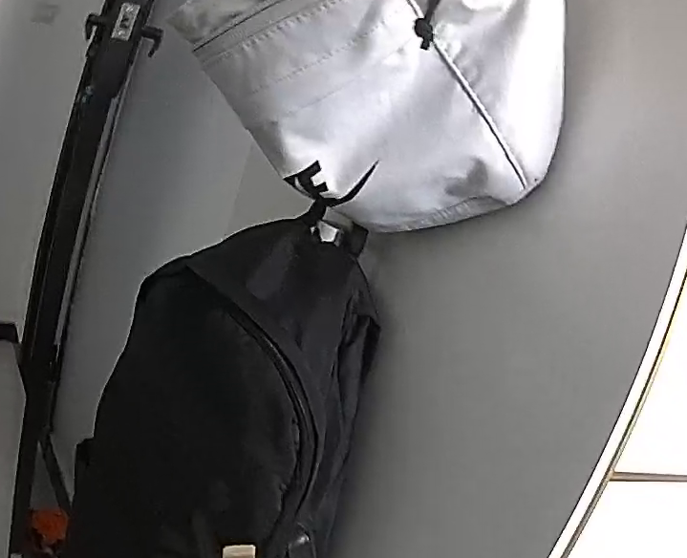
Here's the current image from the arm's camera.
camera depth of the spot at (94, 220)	1.249 meters.
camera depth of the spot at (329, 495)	0.398 meters.
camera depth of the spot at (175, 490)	0.361 meters.
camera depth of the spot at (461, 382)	0.387 meters.
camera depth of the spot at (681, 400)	0.366 meters.
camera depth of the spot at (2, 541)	0.935 meters.
